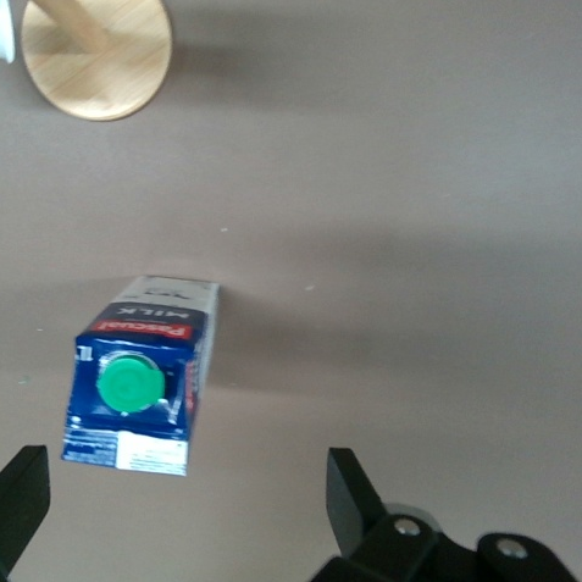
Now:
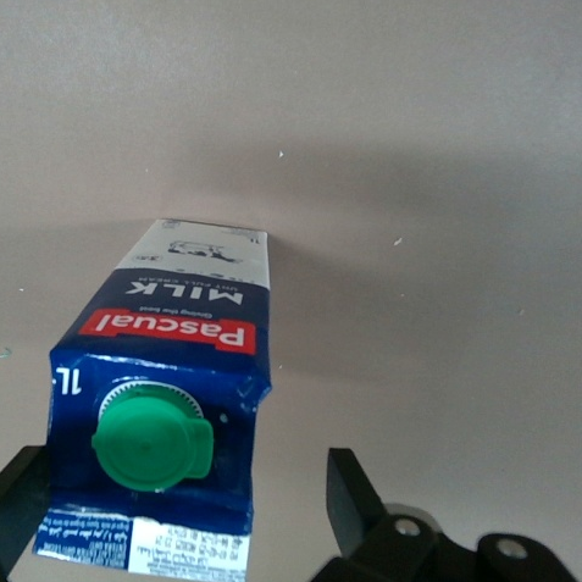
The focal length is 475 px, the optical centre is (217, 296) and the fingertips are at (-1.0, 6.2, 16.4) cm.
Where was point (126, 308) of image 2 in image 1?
[117, 319]
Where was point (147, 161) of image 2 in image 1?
[131, 236]
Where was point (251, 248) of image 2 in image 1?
[201, 291]
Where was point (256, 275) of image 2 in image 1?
[200, 305]
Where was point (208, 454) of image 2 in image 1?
[161, 390]
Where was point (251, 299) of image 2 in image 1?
[193, 316]
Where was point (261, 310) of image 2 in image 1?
[198, 321]
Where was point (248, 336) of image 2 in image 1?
[186, 331]
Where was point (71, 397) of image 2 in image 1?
[86, 362]
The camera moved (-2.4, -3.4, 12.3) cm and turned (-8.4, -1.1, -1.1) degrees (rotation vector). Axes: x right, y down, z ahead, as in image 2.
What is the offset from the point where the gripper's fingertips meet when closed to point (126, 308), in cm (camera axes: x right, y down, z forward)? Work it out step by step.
Same point in image 1: (117, 319)
Lens distortion: small
With the camera's turn undone = (117, 319) rotated by (8.4, 1.1, 1.1) degrees = (126, 247)
Shift in y = 247 - 308 = -61 px
Pixels from centre = 247 - 296 = -49 px
Depth = (focal length * move down - pixels from centre * move ahead) / shift = (475 * (-3.4) - (-49) * 12.3) / (-61) = (-1615 - (-602.7)) / (-61) = -1012.3 / (-61) = 16.6 cm
Right of the camera = (x - centre x) * depth / focal length = (126 - 217) * 16.6 / 475 = -3.2 cm
Down from the camera = (y - centre y) * depth / focal length = (308 - 296) * 16.6 / 475 = 0.4 cm
From the fingertips = (right, down, depth) - fingertips = (-3.2, 0.4, 16.6) - (-1.0, 6.2, 16.4) = (-2.2, -5.8, 0.2) cm
Would closing now pinch that exact spot? no
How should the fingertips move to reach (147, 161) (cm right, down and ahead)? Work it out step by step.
Same point in image 1: (131, 236)
Lens distortion: small
With the camera's turn undone = (131, 236) rotated by (8.4, 1.1, 1.1) degrees = (140, 162)
Shift in x = 140 - 147 = -7 px, too small to triangulate
Estimated depth: about 30.4 cm
Right of the camera = (x - centre x) * depth / focal length = (147 - 217) * 30.4 / 475 = -4.5 cm
Down from the camera = (y - centre y) * depth / focal length = (161 - 296) * 30.4 / 475 = -8.6 cm
From the fingertips = (right, down, depth) - fingertips = (-4.5, -8.6, 30.4) - (-1.0, 6.2, 16.4) = (-3.5, -14.8, 14.0) cm
Would closing now pinch that exact spot? no
